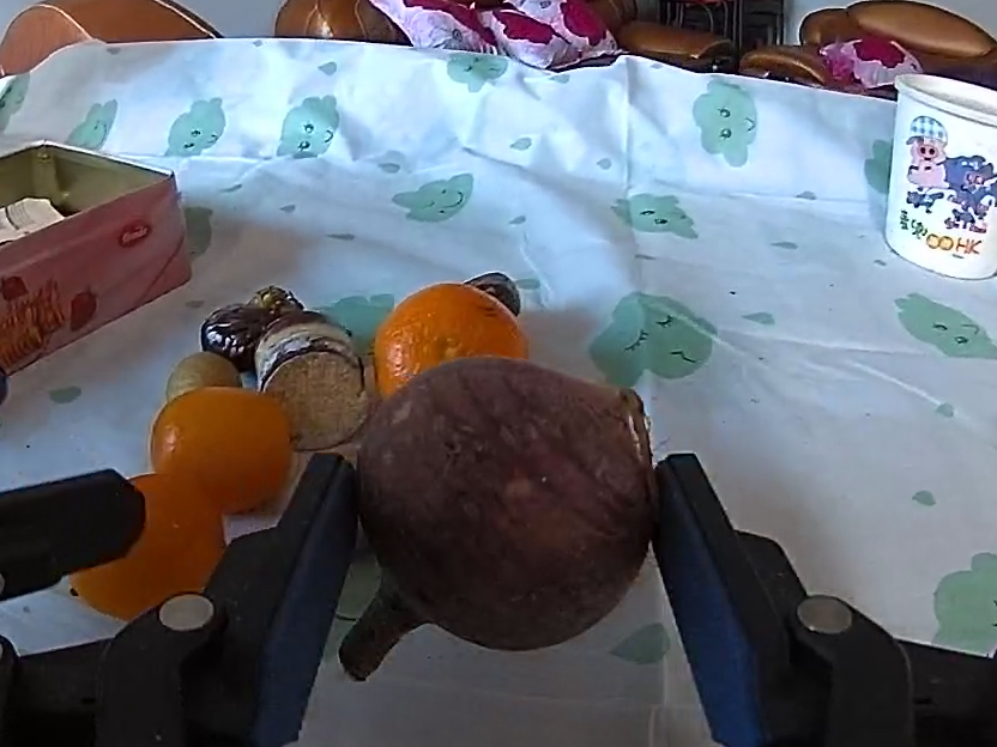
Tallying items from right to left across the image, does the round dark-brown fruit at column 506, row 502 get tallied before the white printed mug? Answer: No.
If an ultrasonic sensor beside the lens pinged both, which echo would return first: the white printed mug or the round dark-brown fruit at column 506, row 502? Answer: The round dark-brown fruit.
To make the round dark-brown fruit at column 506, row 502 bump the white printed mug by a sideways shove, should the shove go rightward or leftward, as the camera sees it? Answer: Rightward.
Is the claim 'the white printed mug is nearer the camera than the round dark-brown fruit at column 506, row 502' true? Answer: No.
